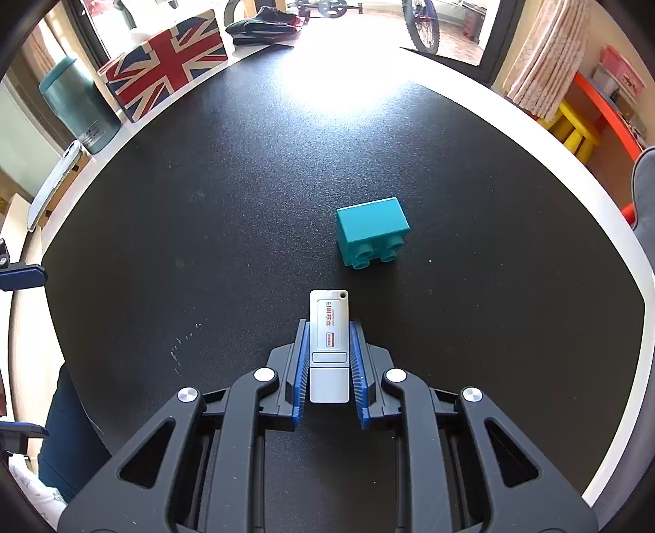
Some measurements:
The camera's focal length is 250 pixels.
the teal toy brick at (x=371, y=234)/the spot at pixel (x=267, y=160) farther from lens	The spot at pixel (x=267, y=160).
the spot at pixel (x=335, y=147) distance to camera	17 centimetres.
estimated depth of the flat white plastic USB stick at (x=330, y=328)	12 centimetres.
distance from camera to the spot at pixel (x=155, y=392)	12 centimetres.
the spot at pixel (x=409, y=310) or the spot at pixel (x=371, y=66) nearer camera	The spot at pixel (x=409, y=310).
